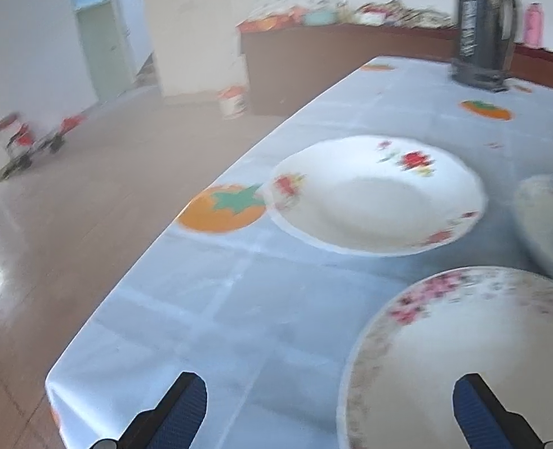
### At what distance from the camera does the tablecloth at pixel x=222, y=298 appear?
0.24 metres.

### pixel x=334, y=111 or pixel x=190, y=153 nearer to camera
Pixel x=334, y=111.

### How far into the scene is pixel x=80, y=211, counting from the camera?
2.27 metres.

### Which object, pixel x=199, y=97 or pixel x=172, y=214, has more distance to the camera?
Pixel x=199, y=97.

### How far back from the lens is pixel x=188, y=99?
3.75 metres.

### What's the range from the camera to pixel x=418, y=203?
0.28 metres.

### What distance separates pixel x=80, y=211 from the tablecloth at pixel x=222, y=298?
2.48 metres.

